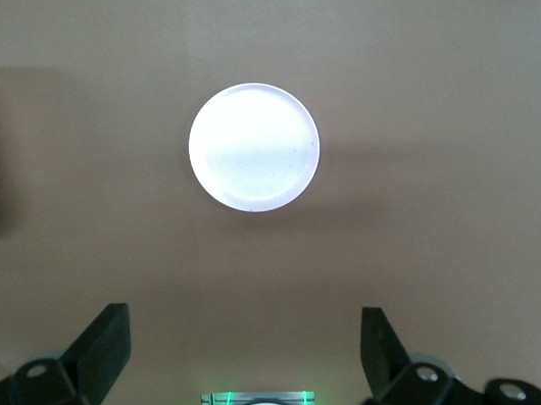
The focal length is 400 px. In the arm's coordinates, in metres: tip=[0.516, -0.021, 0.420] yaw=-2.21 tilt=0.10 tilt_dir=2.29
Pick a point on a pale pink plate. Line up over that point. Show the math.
Pale pink plate: at (254, 146)
Going straight down, the gripper lands at: (270, 152)
Error right in the picture ≈ -0.024 m
Error up in the picture ≈ 0.010 m
Picture right, in the arm's axes = (cos(yaw), sin(yaw)) = (cos(-2.21), sin(-2.21)) = (-0.597, -0.803)
Picture up, in the arm's axes = (-sin(yaw), cos(yaw)) = (0.803, -0.597)
Move = error right × picture right + error up × picture up = -0.024 × (-0.597, -0.803) + 0.010 × (0.803, -0.597) = (0.022, 0.013) m
Goal = tip + move = (0.516, -0.021) + (0.022, 0.013) = (0.538, -0.008) m
Length of the move = √(0.022² + 0.013²) = 0.026 m
Already lined up (within 0.02 m)? 0.026 ≥ 0.02, so no
